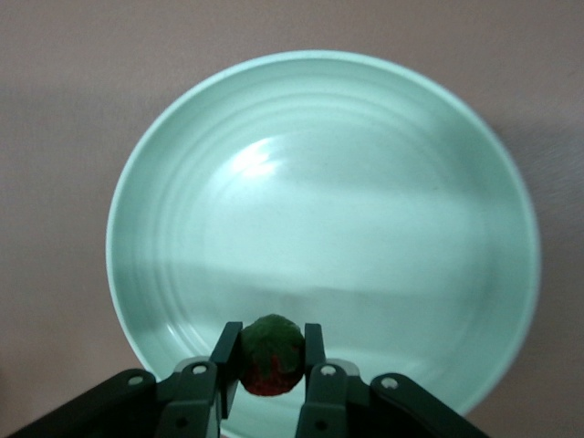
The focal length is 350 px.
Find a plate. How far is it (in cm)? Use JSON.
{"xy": [365, 210], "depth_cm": 17.6}
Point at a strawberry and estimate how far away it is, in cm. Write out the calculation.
Position in the image: (272, 359)
Edges: (270, 396), (273, 314)
Size in the image = sqrt((273 - 270)^2 + (396 - 314)^2) = 82 px
Physical size: about 3.1 cm
Depth = focal length * physical size / size in the image = 350 * 3.1 / 82 = 13.2 cm
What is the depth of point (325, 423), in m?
0.086
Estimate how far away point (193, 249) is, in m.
0.187
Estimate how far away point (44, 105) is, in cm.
18.6
